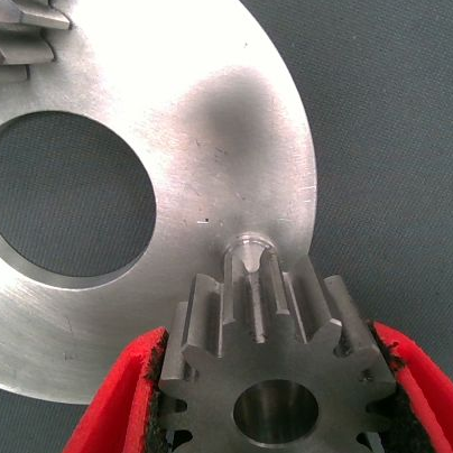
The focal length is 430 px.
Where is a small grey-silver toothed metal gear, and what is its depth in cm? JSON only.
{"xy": [275, 370], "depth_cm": 7.4}
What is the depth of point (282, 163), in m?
0.11
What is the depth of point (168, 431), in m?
0.08
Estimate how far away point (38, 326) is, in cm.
12.7
